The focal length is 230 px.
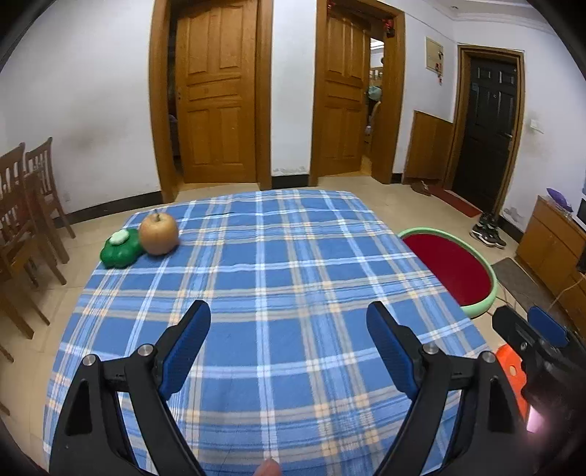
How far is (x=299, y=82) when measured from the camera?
1501 mm

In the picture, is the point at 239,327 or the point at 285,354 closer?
the point at 285,354

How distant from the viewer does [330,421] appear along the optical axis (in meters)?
0.144

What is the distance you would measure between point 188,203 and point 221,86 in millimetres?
1765

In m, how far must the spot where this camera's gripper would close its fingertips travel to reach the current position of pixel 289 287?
0.151

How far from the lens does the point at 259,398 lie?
6.38 inches

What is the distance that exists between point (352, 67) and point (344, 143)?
910 mm

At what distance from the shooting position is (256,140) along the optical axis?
1.873m

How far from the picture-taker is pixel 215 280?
285mm

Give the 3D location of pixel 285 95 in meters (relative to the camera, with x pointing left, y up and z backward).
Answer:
(0.041, 1.187, -1.538)

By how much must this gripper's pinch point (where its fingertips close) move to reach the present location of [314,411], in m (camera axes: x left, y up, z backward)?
(-0.021, -0.111, -0.023)

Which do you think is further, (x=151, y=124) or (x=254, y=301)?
(x=151, y=124)

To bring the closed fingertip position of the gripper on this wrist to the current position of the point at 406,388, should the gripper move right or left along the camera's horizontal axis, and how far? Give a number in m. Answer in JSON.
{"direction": "right", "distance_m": 0.041}

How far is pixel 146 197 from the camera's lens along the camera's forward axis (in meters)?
1.676

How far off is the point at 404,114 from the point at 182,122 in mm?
2241

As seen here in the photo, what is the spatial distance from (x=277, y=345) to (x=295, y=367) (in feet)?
0.101

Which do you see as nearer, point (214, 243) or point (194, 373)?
point (194, 373)

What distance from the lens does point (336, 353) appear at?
0.668 ft

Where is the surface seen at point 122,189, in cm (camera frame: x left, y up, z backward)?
(149.6, 47.3, -155.5)

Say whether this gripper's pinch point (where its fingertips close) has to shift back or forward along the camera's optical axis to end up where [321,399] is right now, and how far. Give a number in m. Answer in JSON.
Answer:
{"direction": "forward", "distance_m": 0.032}

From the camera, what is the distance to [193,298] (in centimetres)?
25.6

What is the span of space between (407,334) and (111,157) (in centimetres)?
216.7

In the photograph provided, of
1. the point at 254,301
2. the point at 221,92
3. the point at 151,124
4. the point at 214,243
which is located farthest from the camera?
the point at 221,92

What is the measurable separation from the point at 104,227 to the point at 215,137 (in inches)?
51.59

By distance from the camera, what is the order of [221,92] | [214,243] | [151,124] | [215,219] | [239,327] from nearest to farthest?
[239,327] → [214,243] → [215,219] → [151,124] → [221,92]

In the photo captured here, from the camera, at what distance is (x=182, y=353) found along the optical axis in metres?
0.075

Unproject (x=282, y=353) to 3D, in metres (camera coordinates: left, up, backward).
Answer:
(0.007, -0.109, -0.204)
